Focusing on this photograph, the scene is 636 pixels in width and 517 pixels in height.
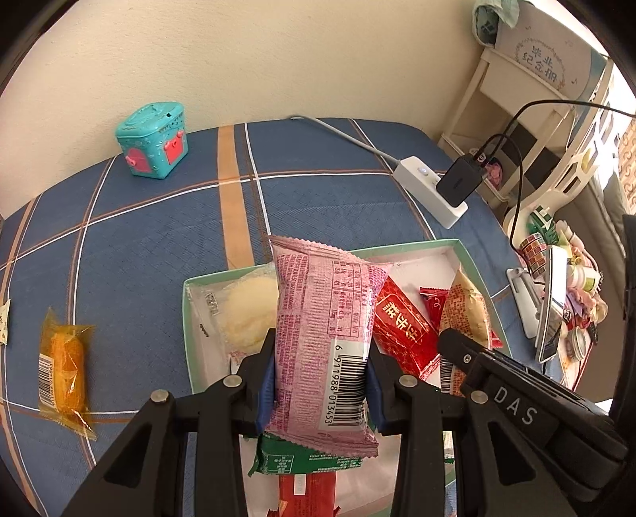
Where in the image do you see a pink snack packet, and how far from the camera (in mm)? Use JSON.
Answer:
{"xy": [324, 346], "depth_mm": 91}

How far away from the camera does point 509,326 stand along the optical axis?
24.8 centimetres

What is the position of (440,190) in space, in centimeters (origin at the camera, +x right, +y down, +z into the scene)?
(16.5, -11.1, 28.4)

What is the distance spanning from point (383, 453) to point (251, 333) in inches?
6.05

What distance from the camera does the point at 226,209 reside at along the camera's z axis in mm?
245

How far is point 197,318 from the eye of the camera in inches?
6.79

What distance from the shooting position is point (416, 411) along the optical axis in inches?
2.40

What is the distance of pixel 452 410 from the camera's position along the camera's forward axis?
0.210ft

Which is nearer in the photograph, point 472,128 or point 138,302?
point 138,302

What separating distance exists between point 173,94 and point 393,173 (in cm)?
36.0

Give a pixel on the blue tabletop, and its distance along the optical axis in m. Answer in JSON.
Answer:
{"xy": [159, 223], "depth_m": 0.224}

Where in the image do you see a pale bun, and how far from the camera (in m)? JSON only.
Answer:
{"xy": [249, 310], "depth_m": 0.156}

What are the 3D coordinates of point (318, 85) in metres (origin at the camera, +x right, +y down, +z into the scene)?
(0.004, -0.318, 0.325)

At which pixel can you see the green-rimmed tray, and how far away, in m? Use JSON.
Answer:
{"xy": [406, 245], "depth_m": 0.234}

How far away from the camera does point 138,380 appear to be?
155 mm

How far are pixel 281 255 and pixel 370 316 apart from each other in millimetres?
47

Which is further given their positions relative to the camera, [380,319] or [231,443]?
[380,319]

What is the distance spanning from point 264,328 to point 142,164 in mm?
272

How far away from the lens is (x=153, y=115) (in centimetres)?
19.8

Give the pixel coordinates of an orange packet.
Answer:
(64, 358)

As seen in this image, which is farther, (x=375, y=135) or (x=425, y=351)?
(x=375, y=135)

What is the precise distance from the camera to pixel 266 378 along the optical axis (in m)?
0.081
